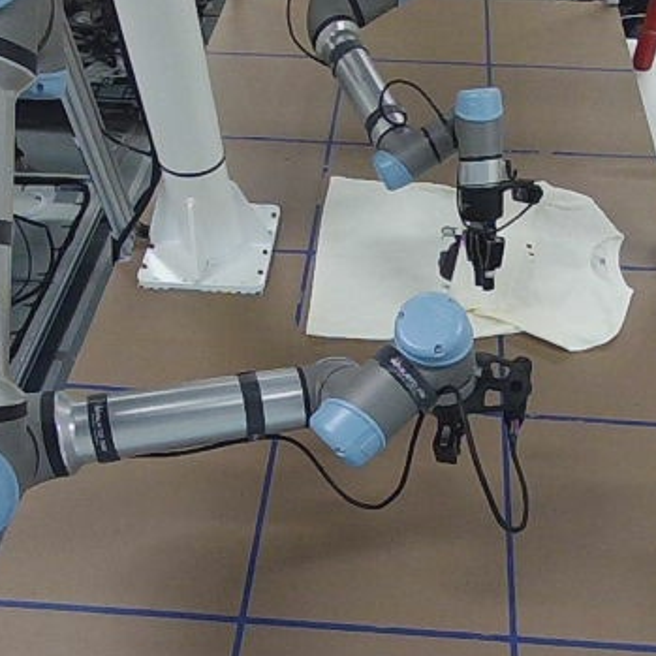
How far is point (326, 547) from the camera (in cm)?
108.9
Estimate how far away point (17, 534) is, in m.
1.101
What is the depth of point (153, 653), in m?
0.996
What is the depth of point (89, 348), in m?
1.321
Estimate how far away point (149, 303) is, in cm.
139.7
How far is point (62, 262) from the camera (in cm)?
252.6
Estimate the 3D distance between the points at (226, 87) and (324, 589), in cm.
144.2
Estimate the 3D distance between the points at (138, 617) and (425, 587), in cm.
42.9
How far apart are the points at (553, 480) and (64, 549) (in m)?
0.796
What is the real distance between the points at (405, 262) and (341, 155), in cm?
41.6
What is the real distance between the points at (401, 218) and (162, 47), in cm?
62.2
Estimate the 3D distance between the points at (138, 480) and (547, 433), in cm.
70.7
